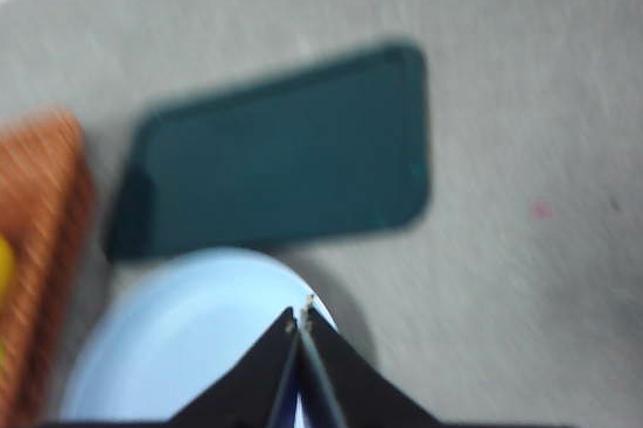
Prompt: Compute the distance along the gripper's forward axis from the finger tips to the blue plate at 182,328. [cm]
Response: ~21.9 cm

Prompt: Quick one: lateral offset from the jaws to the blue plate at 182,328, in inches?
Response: left: 3.3 in

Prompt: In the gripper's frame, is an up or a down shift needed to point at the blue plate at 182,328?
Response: down

